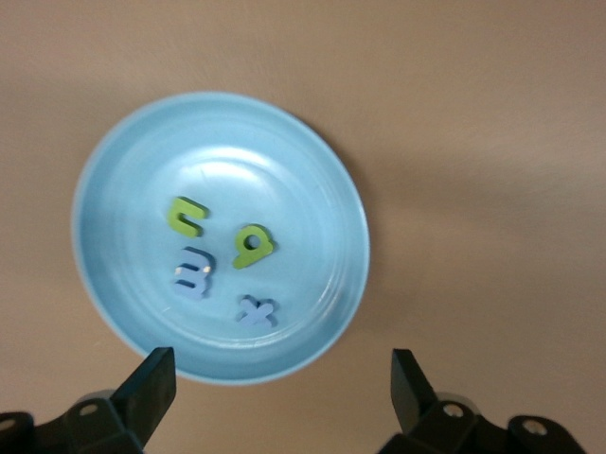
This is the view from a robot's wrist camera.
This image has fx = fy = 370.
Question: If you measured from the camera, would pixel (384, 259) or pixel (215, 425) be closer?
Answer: pixel (384, 259)

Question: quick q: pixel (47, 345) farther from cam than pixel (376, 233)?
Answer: yes

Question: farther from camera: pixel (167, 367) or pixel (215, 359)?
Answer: pixel (215, 359)

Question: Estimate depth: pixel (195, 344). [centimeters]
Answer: ~27.4 centimetres

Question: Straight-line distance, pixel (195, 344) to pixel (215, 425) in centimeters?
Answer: ~8.2 centimetres

